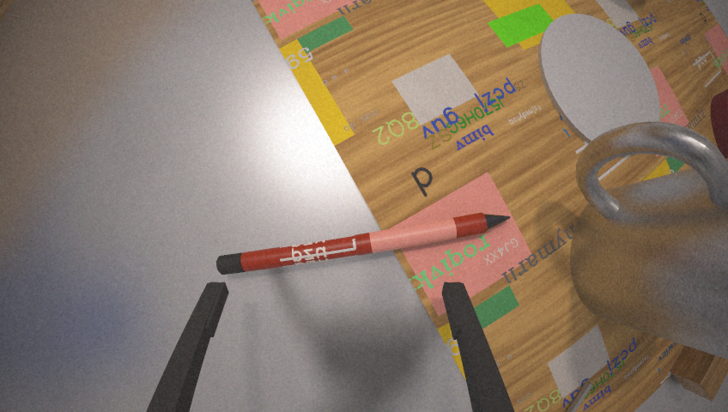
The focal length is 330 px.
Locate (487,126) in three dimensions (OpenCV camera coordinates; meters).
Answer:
(0.062, -0.040, 0.154)

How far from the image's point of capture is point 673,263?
73mm

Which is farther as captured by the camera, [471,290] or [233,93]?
[233,93]

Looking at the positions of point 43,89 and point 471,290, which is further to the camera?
point 43,89

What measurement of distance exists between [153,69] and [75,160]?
9.0cm

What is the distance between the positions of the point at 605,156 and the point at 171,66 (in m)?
0.233

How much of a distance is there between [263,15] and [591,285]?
0.753 feet

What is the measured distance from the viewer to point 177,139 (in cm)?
16.7

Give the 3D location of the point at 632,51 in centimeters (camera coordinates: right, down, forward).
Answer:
(17.7, -10.2, 14.9)

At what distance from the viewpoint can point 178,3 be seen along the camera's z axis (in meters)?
0.178

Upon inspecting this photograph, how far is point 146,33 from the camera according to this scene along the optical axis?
17.8cm

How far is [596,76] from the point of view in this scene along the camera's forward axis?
0.149 metres

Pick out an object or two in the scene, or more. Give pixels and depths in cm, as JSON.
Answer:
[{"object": "pen", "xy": [359, 244], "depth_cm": 14.3}, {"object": "coaster", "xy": [595, 76], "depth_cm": 14.9}, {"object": "mug", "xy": [656, 238], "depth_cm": 8.4}, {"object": "cube", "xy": [692, 367], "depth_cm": 11.4}]

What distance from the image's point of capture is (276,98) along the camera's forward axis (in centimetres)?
16.5

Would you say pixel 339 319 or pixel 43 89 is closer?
pixel 339 319

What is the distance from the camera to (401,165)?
0.155 m

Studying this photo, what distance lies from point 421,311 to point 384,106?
0.102 m

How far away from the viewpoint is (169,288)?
15.9cm
